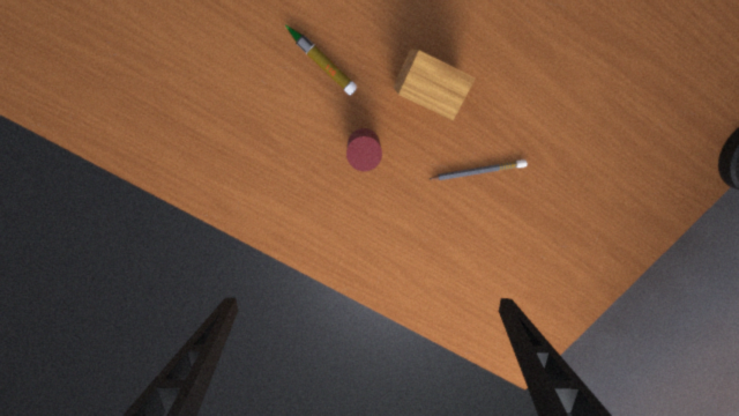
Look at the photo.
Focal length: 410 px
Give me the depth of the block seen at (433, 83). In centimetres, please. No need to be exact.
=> It's roughly 36cm from the lens.
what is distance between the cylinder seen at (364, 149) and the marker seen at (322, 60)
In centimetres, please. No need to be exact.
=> Roughly 10cm in a straight line.
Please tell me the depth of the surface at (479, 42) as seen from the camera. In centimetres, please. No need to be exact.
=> Maybe 41cm.
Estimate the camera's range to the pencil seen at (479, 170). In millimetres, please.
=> About 455mm.
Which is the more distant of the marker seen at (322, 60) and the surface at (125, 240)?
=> The surface at (125, 240) is the more distant one.
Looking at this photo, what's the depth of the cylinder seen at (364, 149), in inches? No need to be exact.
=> 16in, roughly.
